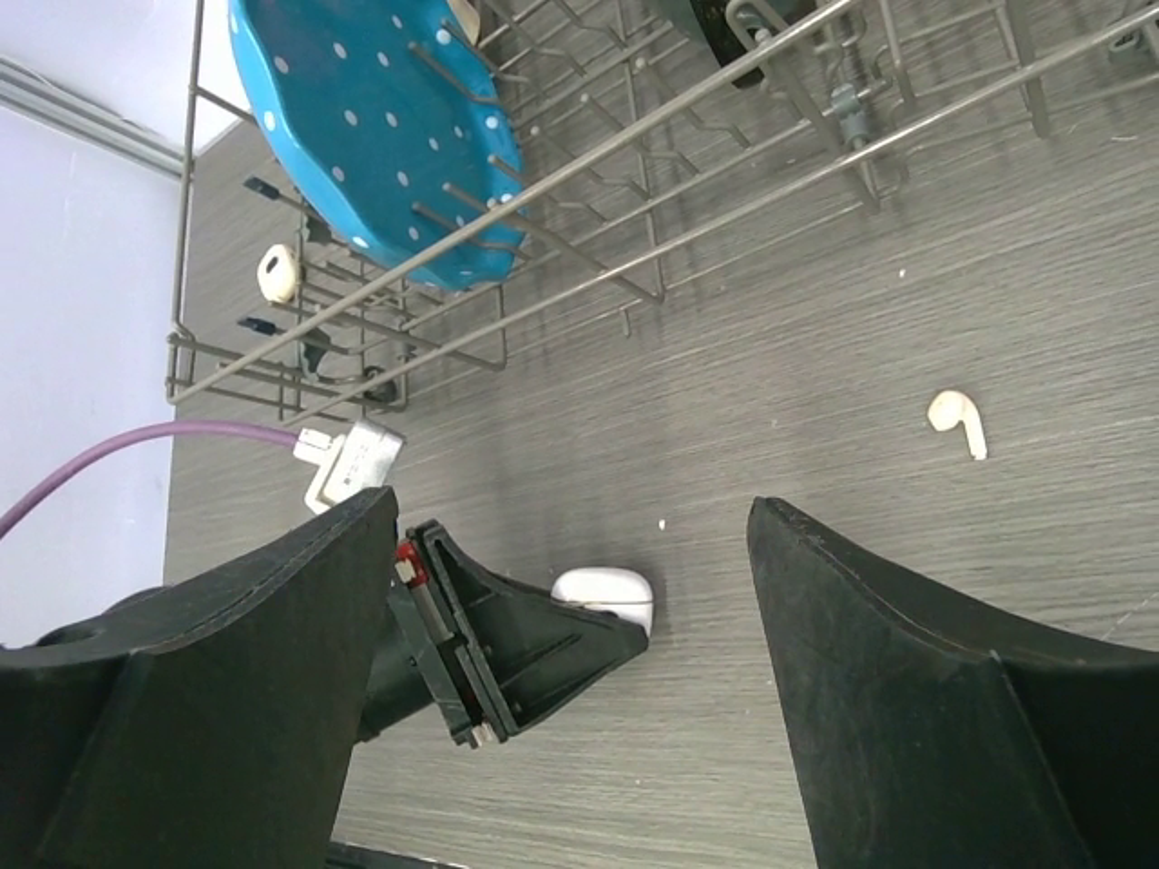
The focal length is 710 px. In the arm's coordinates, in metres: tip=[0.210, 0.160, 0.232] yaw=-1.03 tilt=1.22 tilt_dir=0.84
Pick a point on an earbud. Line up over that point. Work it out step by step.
Earbud: at (957, 417)
Where the gripper would land: (877, 566)
Gap right in the image ≈ 0.041 m
Gap up in the image ≈ 0.061 m
Image right, in the arm's axes = (cos(yaw), sin(yaw)) = (cos(-1.03), sin(-1.03)) = (0.515, -0.857)
Image up, in the arm's axes = (-sin(yaw), cos(yaw)) = (0.857, 0.515)
Move = gap right × image right + gap up × image up = 0.041 × (0.515, -0.857) + 0.061 × (0.857, 0.515) = (0.073, -0.004) m
New position = tip + move = (0.210, 0.160) + (0.073, -0.004) = (0.283, 0.156) m
Length of the move = √(0.073² + (-0.004)²) = 0.073 m
Lined up to begin with (within 0.02 m)? 0.073 ≥ 0.02, so no
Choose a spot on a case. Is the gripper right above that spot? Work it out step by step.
Case: at (607, 587)
Where the gripper would land: (877, 566)
Gap right in the image ≈ -0.128 m
Gap up in the image ≈ -0.009 m
Image right, in the arm's axes = (cos(yaw), sin(yaw)) = (cos(-1.03), sin(-1.03)) = (0.515, -0.857)
Image up, in the arm's axes = (-sin(yaw), cos(yaw)) = (0.857, 0.515)
Move = gap right × image right + gap up × image up = -0.128 × (0.515, -0.857) + (-0.009) × (0.857, 0.515) = (-0.074, 0.105) m
New position = tip + move = (0.210, 0.160) + (-0.074, 0.105) = (0.136, 0.265) m
Length of the move = √((-0.074)² + 0.105²) = 0.128 m
Lined up (within 0.02 m)? 0.128 ≥ 0.02, so no
